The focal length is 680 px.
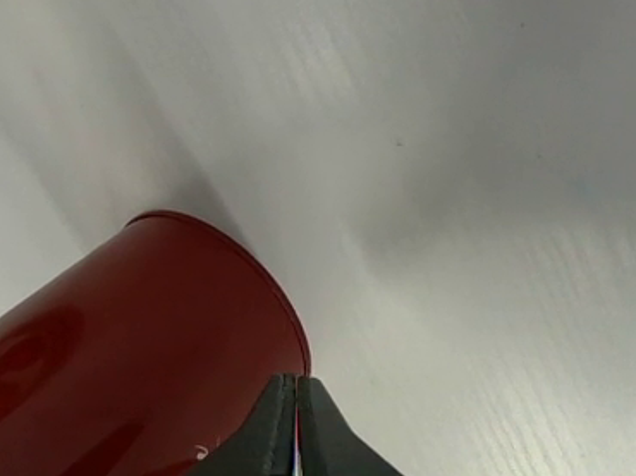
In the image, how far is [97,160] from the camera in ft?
0.740

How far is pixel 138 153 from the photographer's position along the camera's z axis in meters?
0.210

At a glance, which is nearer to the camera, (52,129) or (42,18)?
(42,18)

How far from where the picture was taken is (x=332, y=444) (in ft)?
0.327

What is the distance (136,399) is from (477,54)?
0.111m

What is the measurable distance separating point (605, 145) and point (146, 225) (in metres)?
0.138

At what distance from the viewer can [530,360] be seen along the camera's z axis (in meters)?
0.166

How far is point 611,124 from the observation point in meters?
0.127

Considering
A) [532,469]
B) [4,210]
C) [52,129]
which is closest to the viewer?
[532,469]

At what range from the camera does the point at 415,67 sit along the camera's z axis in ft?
0.469

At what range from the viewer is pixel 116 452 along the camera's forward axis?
0.507 feet

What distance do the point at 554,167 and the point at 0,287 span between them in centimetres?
28.5

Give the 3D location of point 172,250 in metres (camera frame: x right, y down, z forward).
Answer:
(-0.043, 0.004, 0.200)

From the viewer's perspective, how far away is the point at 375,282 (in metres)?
0.182

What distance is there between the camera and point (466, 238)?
0.517 feet

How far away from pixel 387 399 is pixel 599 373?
0.069 metres

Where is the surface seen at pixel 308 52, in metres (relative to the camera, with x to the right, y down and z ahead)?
(-0.002, -0.041, 0.156)

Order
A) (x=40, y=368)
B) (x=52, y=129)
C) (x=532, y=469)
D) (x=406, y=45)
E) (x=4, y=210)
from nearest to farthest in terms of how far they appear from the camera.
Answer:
(x=406, y=45)
(x=40, y=368)
(x=532, y=469)
(x=52, y=129)
(x=4, y=210)

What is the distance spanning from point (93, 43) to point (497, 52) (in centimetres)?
11.8

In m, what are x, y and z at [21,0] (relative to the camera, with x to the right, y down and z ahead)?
(-0.088, -0.070, 0.204)

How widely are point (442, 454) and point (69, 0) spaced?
0.562 feet

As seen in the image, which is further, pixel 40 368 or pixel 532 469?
pixel 532 469

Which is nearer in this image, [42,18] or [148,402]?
[148,402]
